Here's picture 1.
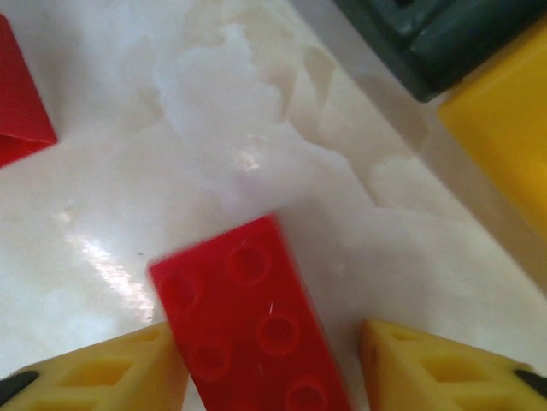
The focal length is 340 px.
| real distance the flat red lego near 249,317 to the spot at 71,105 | 77mm. |
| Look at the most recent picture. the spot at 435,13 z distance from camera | 53mm. |
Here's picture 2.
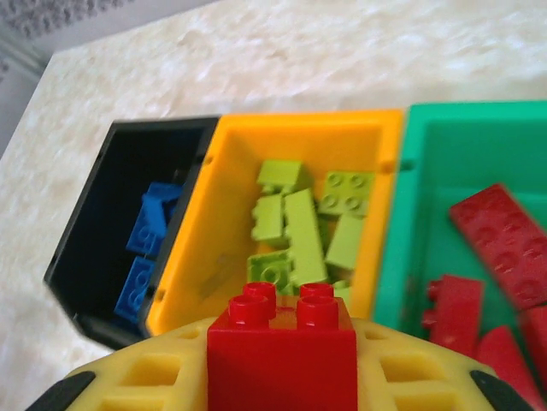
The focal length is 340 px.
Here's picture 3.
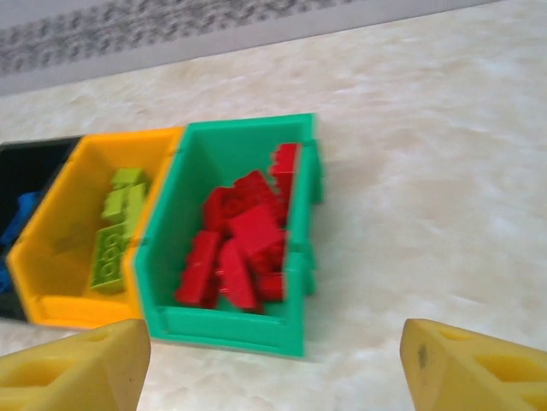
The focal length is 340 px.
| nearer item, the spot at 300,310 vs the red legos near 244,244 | The spot at 300,310. |
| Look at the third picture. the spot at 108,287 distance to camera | 306mm. |
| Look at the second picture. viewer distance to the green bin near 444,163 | 192mm. |
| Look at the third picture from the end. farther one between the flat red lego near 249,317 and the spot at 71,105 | The spot at 71,105. |
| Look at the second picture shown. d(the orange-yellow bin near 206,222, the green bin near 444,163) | 146mm. |
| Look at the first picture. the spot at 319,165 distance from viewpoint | 92mm. |
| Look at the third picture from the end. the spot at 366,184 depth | 91mm. |
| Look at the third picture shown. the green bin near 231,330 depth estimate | 235mm. |
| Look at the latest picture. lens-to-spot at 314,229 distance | 308mm. |
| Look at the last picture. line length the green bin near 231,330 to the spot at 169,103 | 360mm. |
